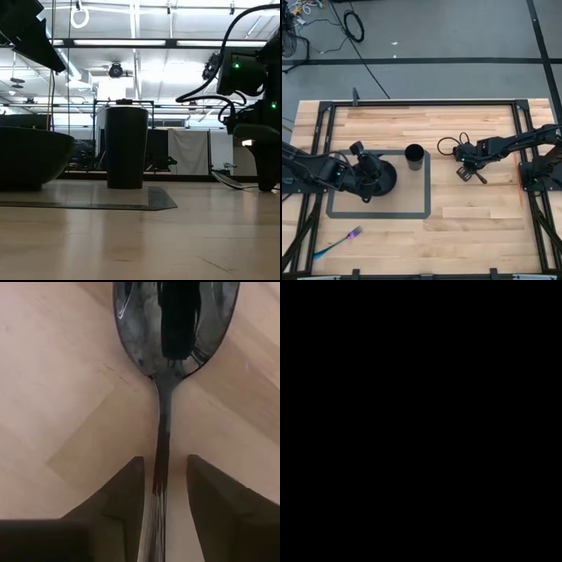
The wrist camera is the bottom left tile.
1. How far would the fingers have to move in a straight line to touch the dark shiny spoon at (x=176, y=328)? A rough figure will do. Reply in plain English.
About 6 cm from the dark shiny spoon at (x=176, y=328).
